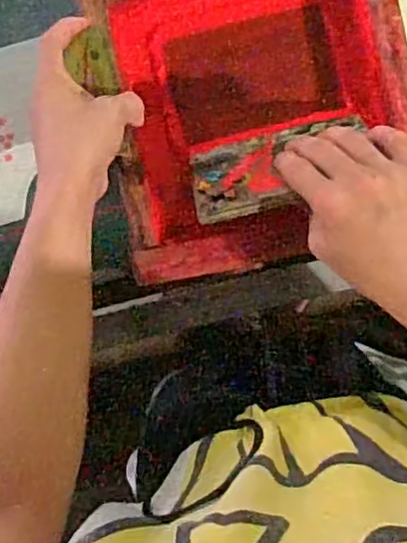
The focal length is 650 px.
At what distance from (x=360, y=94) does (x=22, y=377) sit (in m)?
0.350

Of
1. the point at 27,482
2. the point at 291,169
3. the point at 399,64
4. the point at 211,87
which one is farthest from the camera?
the point at 211,87

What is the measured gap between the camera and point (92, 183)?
465 millimetres

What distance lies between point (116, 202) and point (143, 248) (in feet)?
0.147

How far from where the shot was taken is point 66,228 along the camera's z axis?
1.482 ft

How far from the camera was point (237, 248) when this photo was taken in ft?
1.855

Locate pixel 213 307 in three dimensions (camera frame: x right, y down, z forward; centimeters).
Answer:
(0.9, 3.1, 57.3)

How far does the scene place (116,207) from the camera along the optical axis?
54.0 centimetres

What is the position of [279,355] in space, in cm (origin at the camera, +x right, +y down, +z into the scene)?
(6.7, 7.3, 57.7)

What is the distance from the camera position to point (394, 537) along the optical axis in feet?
1.105

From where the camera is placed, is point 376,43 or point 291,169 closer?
point 291,169

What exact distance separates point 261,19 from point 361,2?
0.084 m

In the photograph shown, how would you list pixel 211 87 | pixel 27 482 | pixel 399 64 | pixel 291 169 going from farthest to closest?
1. pixel 211 87
2. pixel 399 64
3. pixel 291 169
4. pixel 27 482

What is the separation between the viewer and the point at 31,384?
432 mm

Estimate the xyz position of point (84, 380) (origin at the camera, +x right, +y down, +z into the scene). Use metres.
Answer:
(-0.085, 0.077, 0.462)

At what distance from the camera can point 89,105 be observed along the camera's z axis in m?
0.475

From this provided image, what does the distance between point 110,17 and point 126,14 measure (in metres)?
0.014

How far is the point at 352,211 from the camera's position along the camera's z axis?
43.6cm

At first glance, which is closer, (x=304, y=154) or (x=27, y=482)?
(x=27, y=482)

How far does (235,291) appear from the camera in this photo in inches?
22.58

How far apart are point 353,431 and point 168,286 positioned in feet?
0.661

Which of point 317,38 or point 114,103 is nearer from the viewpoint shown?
point 114,103

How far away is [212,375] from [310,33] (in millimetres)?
307
